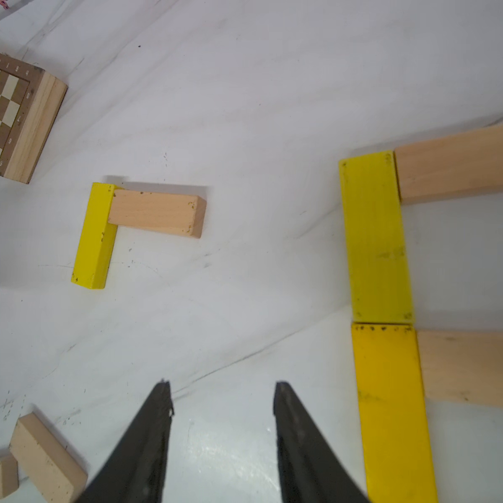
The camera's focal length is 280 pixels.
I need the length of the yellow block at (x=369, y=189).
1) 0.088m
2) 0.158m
1
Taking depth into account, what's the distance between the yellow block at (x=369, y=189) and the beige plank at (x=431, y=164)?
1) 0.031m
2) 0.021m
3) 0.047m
1
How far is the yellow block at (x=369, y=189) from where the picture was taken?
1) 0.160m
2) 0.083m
1
